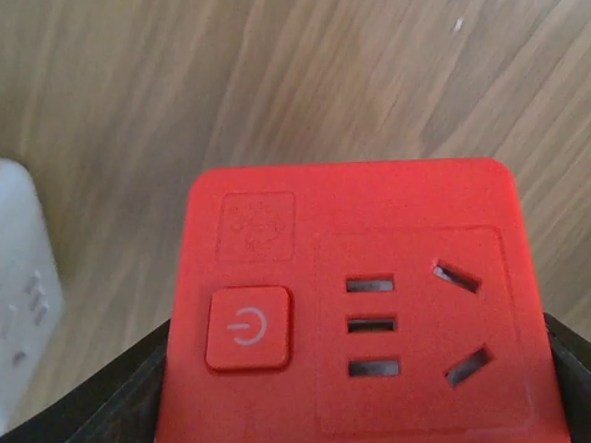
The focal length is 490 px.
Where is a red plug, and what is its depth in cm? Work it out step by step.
Location: (357, 321)
Opposite edges: (174, 310), (540, 310)
Apparent size = 540 - 174 = 366 px
Actual size ~ 5.6 cm
Distance from the camera = focal length * actual size / apparent size = 490 * 5.6 / 366 = 7.5 cm
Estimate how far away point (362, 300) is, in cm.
7.6
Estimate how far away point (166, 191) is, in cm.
15.2
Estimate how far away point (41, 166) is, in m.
0.14
